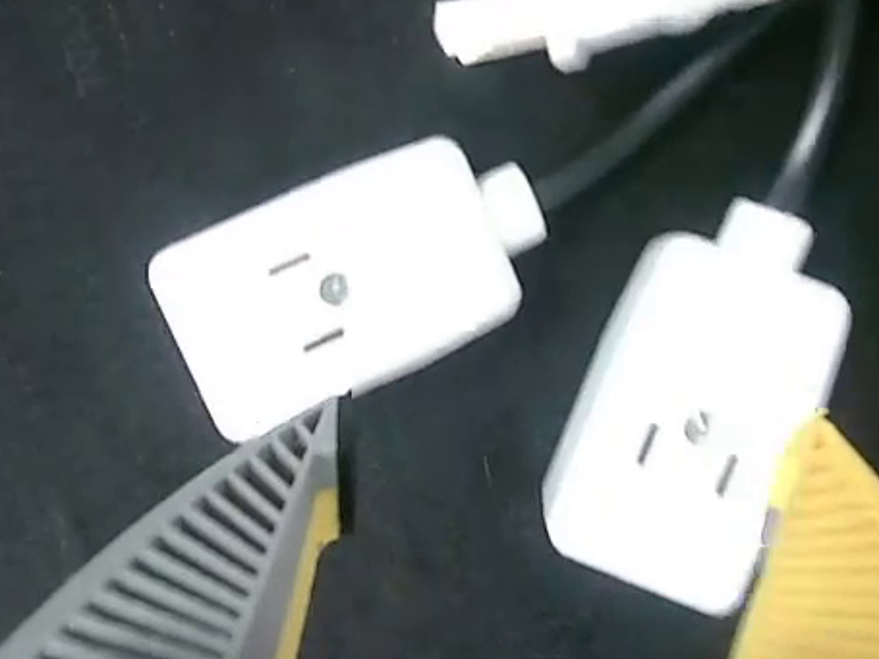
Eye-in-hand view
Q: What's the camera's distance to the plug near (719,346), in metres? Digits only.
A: 0.123
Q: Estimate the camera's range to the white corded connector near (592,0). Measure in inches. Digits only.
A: 4.5
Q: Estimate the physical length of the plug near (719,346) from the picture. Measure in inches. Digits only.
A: 2.2
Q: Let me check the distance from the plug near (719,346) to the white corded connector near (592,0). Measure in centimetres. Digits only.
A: 5.0
